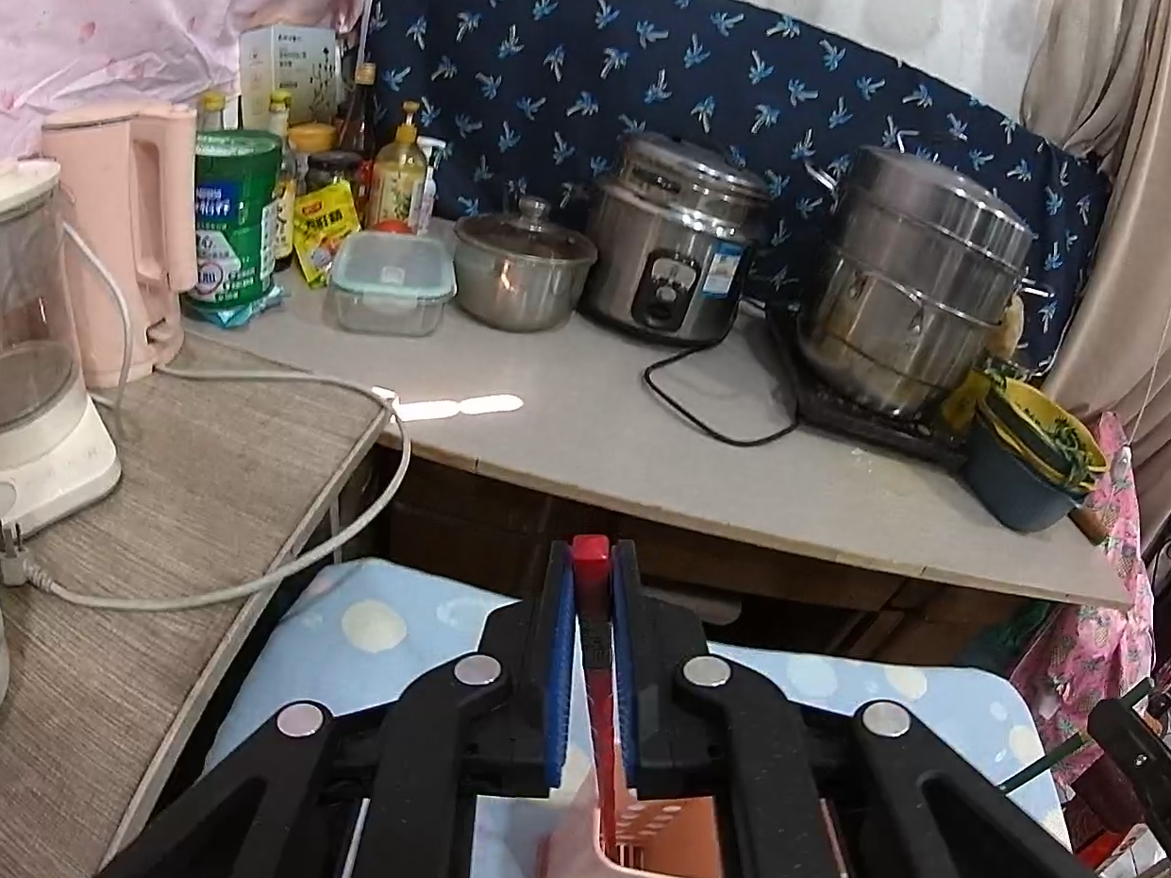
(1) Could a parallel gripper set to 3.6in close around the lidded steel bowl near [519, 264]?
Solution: No
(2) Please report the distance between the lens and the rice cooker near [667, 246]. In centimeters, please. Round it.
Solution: Approximately 71cm
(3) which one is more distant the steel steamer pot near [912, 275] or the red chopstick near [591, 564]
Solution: The steel steamer pot
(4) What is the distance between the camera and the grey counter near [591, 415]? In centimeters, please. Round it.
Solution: Approximately 62cm
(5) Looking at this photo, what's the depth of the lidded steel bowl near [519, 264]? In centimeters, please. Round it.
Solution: Approximately 67cm
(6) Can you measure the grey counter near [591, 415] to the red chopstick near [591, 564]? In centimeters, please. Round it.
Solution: Approximately 51cm
